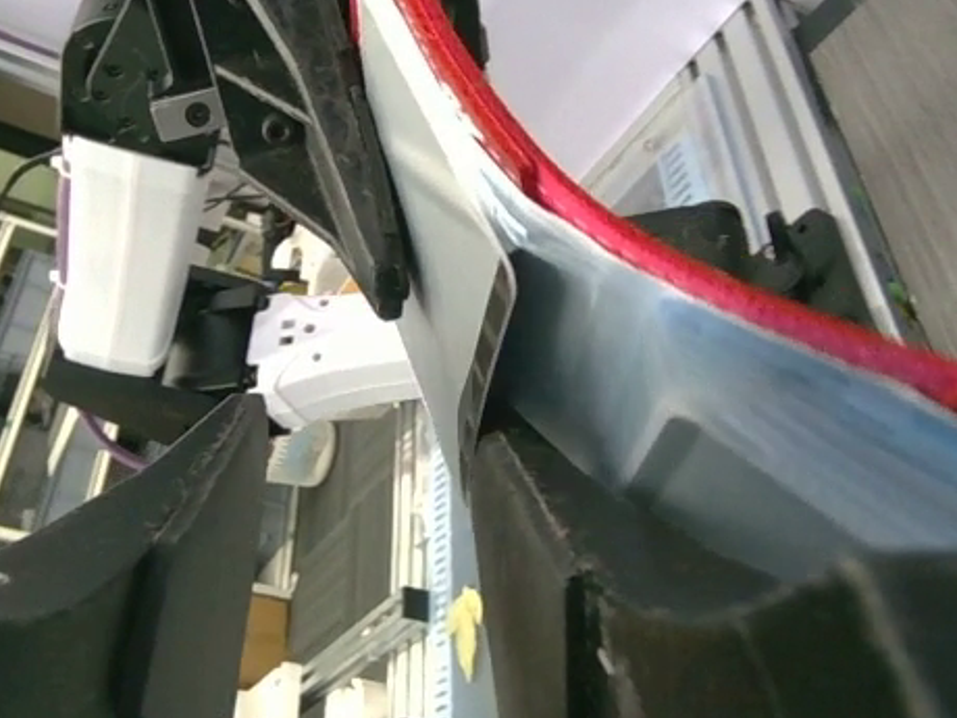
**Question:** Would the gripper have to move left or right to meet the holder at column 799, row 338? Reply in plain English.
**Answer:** The answer is right.

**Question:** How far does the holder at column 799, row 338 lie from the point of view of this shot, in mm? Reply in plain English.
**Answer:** I'd say 84mm.

